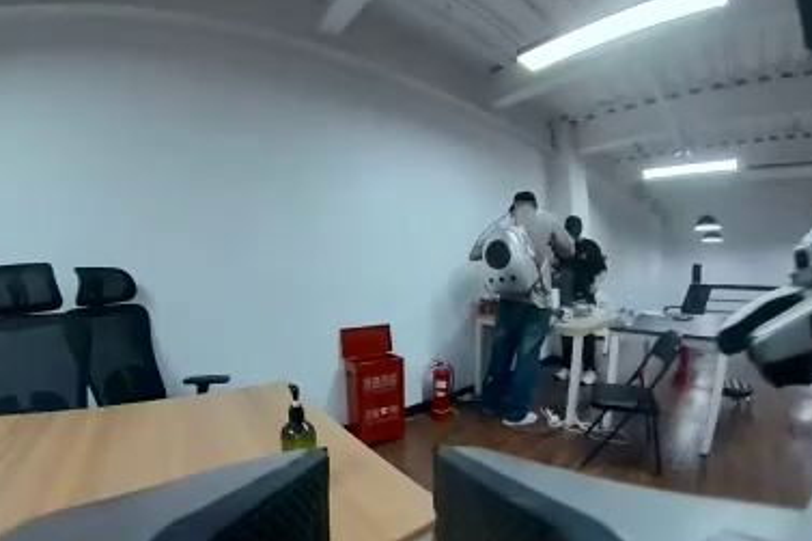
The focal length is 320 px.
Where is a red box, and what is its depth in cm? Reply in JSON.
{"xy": [375, 371], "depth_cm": 165.5}
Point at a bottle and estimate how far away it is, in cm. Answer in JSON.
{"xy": [298, 434], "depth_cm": 43.6}
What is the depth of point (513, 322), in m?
1.901
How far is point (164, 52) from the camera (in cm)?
103.7
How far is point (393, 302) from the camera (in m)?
1.872
